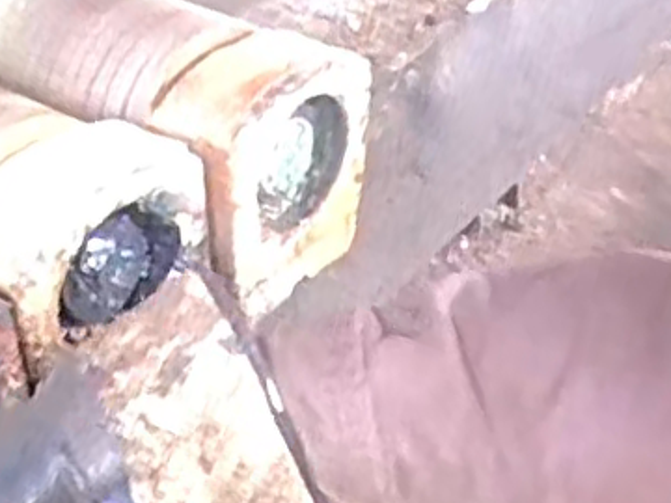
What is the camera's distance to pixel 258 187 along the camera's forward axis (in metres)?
0.78

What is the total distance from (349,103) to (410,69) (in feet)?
1.02

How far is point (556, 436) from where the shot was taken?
0.38 metres

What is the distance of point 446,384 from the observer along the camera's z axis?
1.319ft

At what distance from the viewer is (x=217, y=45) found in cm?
77.6

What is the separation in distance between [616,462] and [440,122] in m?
0.87

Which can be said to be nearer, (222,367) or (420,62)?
(222,367)

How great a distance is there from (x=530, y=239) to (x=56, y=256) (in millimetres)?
972

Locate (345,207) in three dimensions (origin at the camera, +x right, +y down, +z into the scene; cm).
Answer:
(0.8, -3.4, 85.5)

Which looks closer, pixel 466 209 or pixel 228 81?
pixel 228 81

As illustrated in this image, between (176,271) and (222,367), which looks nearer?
(222,367)

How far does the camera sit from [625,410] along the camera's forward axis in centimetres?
37.4

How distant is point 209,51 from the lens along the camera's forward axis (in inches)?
30.50

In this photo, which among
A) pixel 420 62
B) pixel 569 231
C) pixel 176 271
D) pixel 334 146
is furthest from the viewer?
pixel 569 231

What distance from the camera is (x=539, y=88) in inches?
58.73

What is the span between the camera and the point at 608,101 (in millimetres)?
1755

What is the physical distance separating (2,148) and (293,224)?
246 millimetres

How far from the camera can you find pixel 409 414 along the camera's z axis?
16.04 inches

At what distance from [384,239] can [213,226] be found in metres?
0.49

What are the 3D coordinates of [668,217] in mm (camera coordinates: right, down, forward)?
(440, -45, 1487)

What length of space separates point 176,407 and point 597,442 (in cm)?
14.9

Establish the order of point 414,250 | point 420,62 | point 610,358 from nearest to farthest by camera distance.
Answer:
point 610,358 < point 420,62 < point 414,250

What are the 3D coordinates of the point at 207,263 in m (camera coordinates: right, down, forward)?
(-0.086, 0.008, 0.743)
